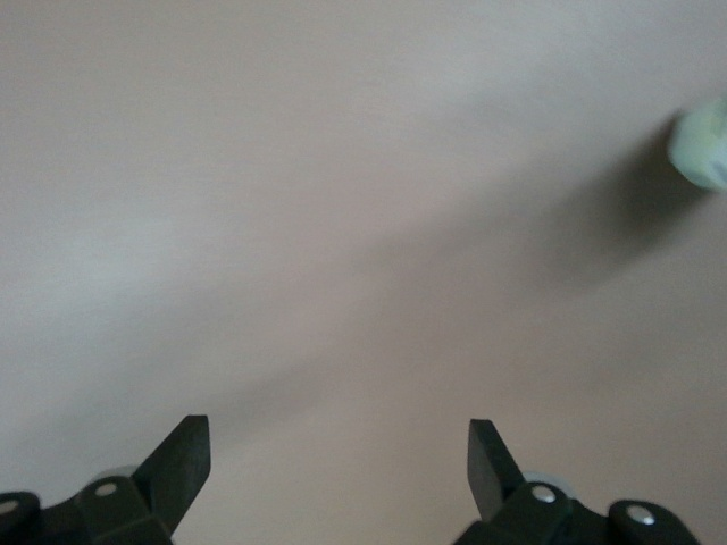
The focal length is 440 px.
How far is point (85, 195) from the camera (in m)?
0.333
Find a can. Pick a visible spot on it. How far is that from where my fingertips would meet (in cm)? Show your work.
Where the fingertips would meet: at (339, 443), depth ≈ 16.4 cm
Can: at (701, 142), depth ≈ 32.0 cm
Ahead = object depth − fingertip depth = 32.0 − 16.4 = 15.6 cm
Right of the fingertips ≈ 25.6 cm
Down from the fingertips ≈ -16.1 cm
Total distance = √(ahead² + right² + down²) = √(15.6² + 25.6² + (-16.1)²) = 34.0 cm
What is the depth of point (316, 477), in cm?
39.3
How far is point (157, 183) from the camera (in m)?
0.334
